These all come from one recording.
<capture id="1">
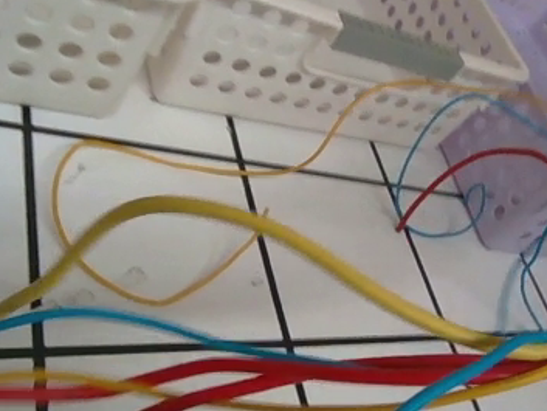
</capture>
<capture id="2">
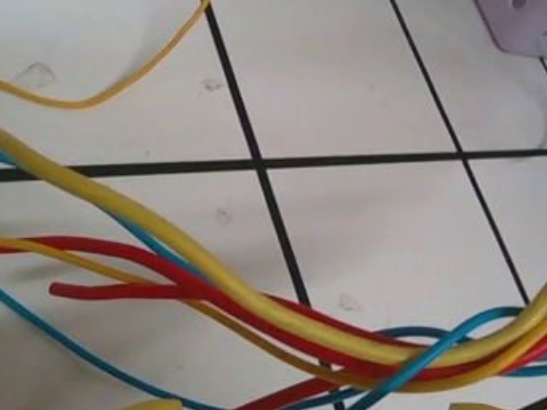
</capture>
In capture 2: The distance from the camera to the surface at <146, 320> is 16.2cm.
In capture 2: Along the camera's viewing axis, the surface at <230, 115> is 20.7cm out.
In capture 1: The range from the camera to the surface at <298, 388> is 25.0cm.
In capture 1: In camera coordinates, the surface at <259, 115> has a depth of 33.2cm.
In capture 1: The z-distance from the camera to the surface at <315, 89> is 32.0cm.
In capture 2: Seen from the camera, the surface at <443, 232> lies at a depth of 23.2cm.
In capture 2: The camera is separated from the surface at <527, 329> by 9.6cm.
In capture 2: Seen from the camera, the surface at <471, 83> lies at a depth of 28.6cm.
